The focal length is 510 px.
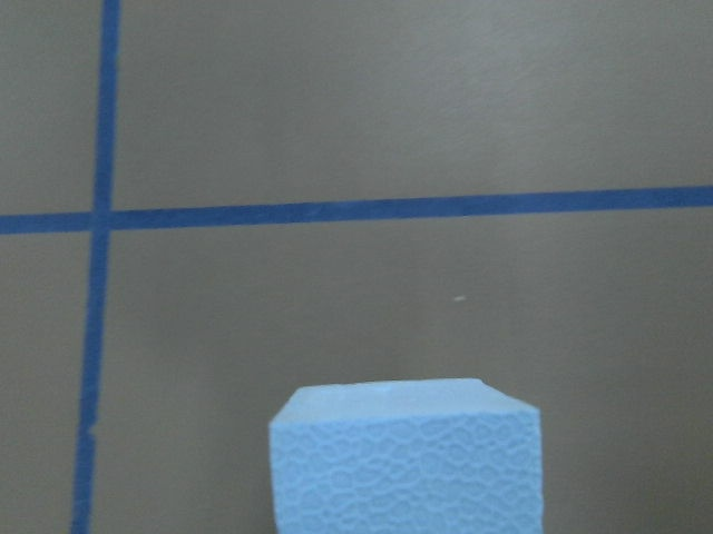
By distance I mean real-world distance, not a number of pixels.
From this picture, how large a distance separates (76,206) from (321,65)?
0.157m

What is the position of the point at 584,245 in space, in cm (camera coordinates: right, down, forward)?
(12.0, -1.0, 27.1)

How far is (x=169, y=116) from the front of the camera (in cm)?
28.8

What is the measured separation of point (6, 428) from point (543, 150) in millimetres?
323

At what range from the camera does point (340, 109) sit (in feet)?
0.930

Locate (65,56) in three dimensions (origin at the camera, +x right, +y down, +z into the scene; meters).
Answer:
(-0.168, -0.120, 0.295)

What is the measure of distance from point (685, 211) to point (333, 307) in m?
0.193

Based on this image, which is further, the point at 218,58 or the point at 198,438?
the point at 218,58

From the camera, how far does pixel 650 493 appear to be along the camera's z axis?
25.8 centimetres

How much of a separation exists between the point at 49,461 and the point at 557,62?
348mm

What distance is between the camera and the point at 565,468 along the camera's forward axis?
0.260 metres

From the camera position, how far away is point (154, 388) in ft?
0.889

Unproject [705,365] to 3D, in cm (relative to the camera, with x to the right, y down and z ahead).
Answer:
(17.9, 5.2, 26.3)

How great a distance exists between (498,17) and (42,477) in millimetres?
350

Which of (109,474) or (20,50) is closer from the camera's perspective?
(109,474)

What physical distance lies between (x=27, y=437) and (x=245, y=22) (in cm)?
25.6

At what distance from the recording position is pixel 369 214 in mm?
277

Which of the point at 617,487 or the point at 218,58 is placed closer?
the point at 617,487

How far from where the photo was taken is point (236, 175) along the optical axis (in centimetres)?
28.3

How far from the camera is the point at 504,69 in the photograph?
28.3 centimetres

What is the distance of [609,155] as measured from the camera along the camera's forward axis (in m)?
0.276
